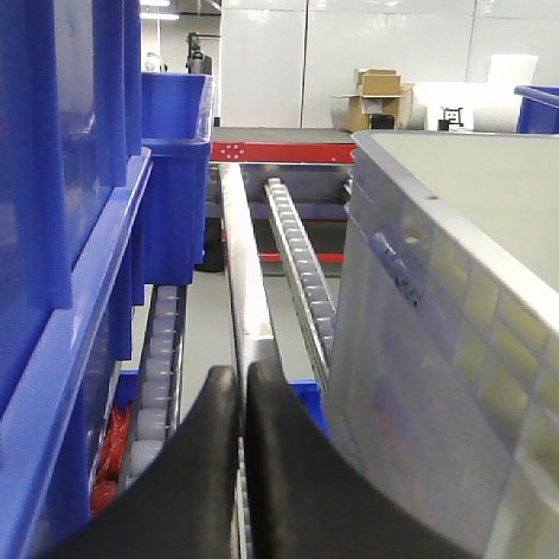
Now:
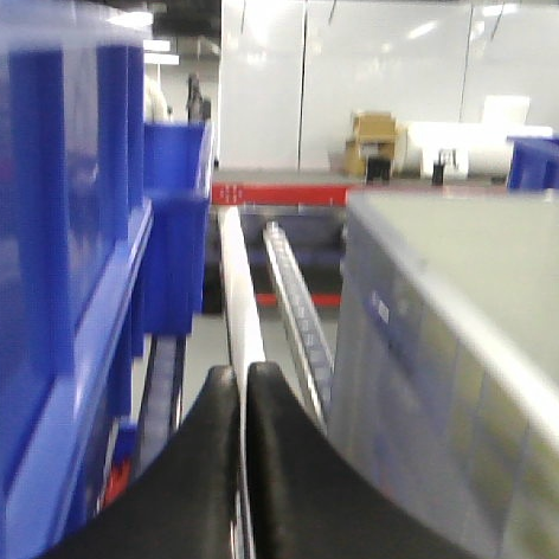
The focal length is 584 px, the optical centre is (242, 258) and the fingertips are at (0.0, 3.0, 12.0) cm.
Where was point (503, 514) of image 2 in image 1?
[515, 428]
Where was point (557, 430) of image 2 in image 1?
out of view
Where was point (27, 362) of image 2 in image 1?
[24, 296]
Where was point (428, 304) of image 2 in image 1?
[438, 233]
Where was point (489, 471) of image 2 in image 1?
[501, 388]
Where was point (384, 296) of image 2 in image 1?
[390, 235]
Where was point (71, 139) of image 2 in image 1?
[65, 84]
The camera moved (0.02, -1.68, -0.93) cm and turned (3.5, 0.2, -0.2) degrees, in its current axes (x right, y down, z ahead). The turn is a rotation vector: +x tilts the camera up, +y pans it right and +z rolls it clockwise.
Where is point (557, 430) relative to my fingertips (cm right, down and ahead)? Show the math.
In image 1: out of view, so can't triangulate
Estimated depth ≈ 16.3 cm
Right of the camera = (x - centre x) · depth / focal length = (557 - 242) · 16.3 / 584 = 8.8 cm
Down from the camera = (y - centre y) · depth / focal length = (430 - 258) · 16.3 / 584 = 4.8 cm
From the fingertips = (right, down, depth) - fingertips = (8.8, 4.8, 16.3) - (0.0, 3.0, 12.0) = (8.8, 1.8, 4.3) cm
Would closing now pinch that exact spot? no
